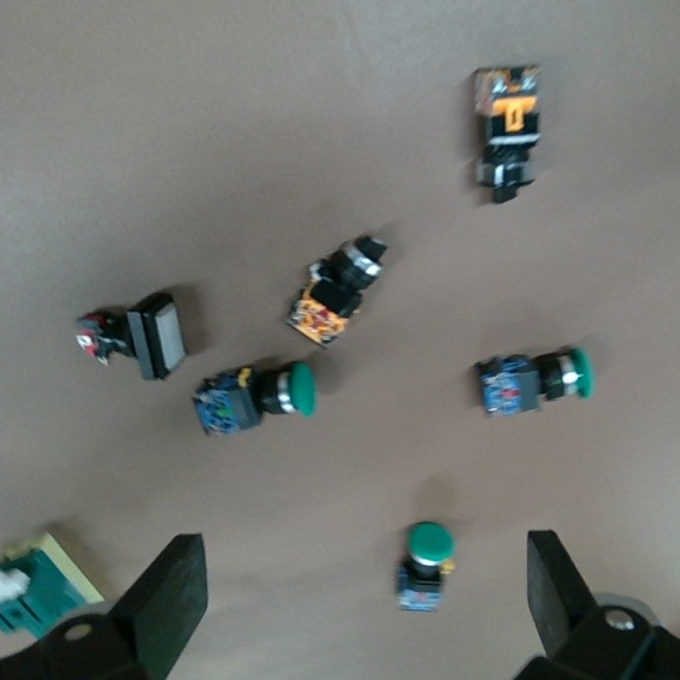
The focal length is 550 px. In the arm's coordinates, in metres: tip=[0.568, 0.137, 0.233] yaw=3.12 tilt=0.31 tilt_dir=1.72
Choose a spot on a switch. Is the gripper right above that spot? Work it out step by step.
Switch: pixel (20, 588)
Where the gripper would land: (363, 299)
Offset right in the picture ≈ -0.264 m
Offset up in the picture ≈ -0.209 m
Picture right, in the arm's axes = (cos(yaw), sin(yaw)) = (cos(3.12), sin(3.12)) = (-1.000, 0.022)
Picture up, in the arm's axes = (-sin(yaw), cos(yaw)) = (-0.022, -1.000)
Move = offset right * picture right + offset up * picture up = -0.264 * (-1.000, 0.022) + (-0.209) * (-0.022, -1.000) = (0.269, 0.203) m
Goal = tip + move = (0.568, 0.137) + (0.269, 0.203) = (0.837, 0.340) m
Length of the move = sqrt(0.269^2 + 0.203^2) = 0.337 m
Lined up (within 0.02 m)? 0.337 >= 0.02, so no
